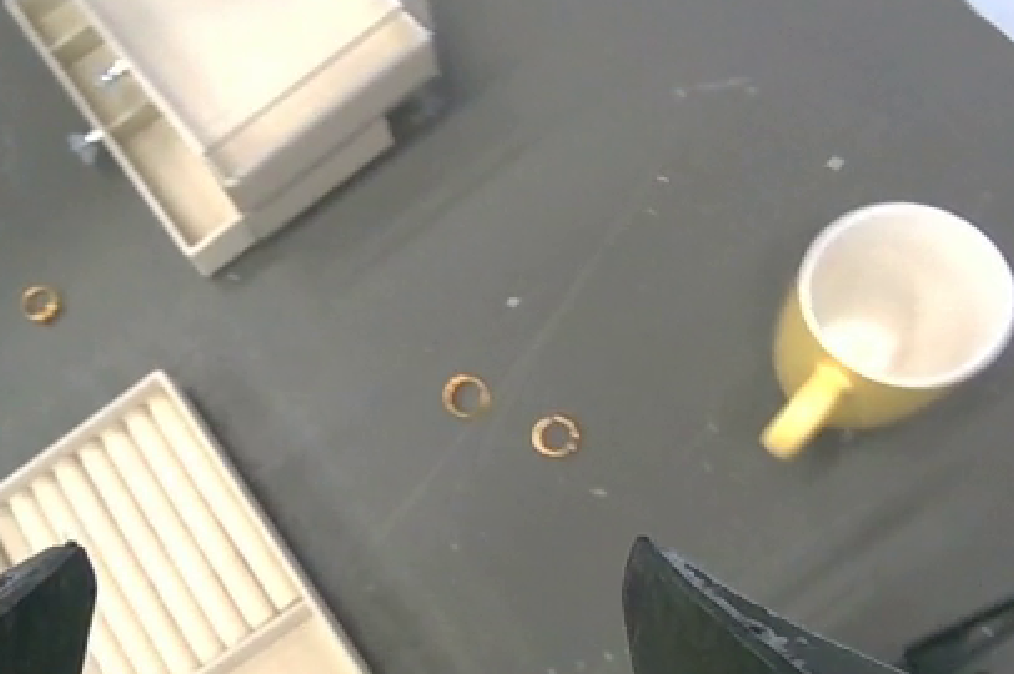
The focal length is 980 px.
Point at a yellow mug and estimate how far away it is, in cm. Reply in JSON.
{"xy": [900, 308], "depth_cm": 43.7}
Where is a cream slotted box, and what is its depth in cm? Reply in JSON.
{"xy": [213, 620], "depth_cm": 49.7}
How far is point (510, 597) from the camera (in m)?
0.489
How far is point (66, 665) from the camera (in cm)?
13.7
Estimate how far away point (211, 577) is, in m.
0.503
